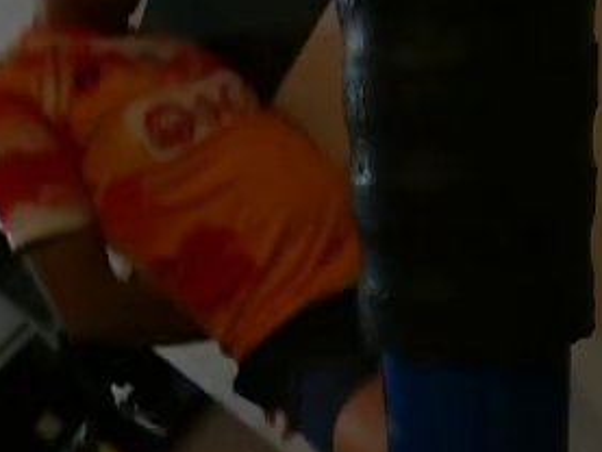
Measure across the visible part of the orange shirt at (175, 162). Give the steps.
True span ≈ 27.2 cm
Opposite edges: (127, 259), (223, 67)
Apparent span = √((223 - 127)² + (259 - 67)²) = 215 px
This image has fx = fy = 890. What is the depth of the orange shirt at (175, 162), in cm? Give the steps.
Depth = focal length · true span / apparent span = 890 · 27.2 / 215 = 112.6 cm
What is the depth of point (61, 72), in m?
1.027
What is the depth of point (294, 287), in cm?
104.9
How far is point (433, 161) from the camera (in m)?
0.068
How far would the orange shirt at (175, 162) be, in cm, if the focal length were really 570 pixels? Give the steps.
Depth = focal length · true span / apparent span = 570 · 27.2 / 215 = 72.1 cm
